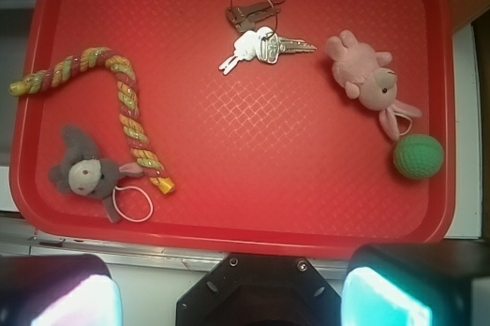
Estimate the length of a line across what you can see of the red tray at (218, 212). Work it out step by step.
Real size ≈ 37.1 cm
Edges: (66, 82), (453, 111)
Apparent size = sqrt((453 - 66)^2 + (111 - 82)^2) = 388 px
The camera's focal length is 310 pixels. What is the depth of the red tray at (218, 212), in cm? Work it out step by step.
Distance from the camera = focal length * real size / apparent size = 310 * 37.1 / 388 = 29.6 cm
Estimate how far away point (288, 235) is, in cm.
27.9
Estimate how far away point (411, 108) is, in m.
0.275
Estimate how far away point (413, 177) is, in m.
0.265
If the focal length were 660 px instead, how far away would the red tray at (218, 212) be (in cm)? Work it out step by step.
Distance from the camera = focal length * real size / apparent size = 660 * 37.1 / 388 = 63.1 cm
